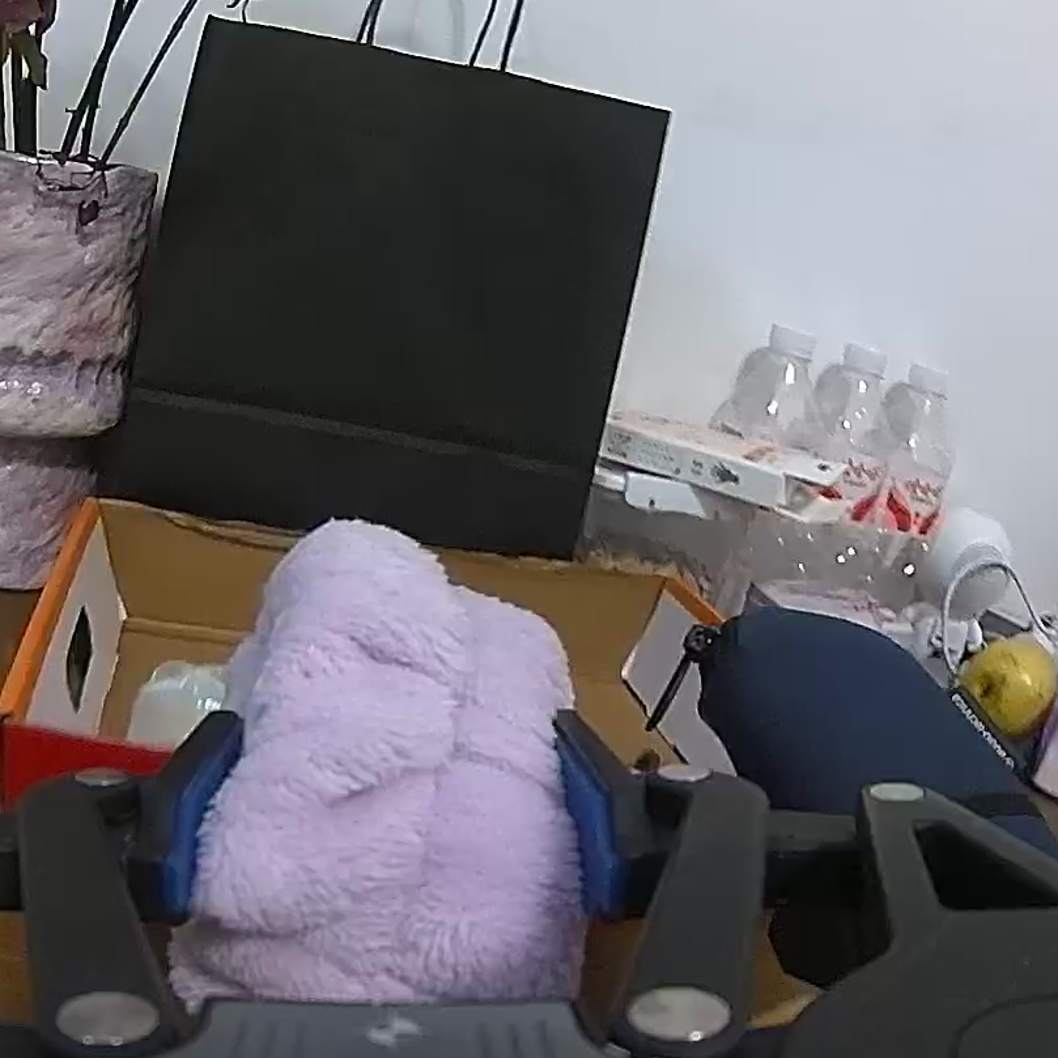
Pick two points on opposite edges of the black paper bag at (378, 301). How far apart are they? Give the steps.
Physical size ~ 25.0 cm
Edges: (149, 250), (620, 355)
Size in the image = sqrt((620 - 149)**2 + (355 - 250)**2) = 483 px
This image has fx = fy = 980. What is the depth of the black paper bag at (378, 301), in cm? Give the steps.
Distance = focal length * physical size / size in the image = 980 * 25.0 / 483 = 50.7 cm
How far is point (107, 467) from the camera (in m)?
0.52
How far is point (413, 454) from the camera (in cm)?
51.1
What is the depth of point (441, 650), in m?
0.13
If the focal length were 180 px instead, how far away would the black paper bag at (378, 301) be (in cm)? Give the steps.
Distance = focal length * physical size / size in the image = 180 * 25.0 / 483 = 9.3 cm
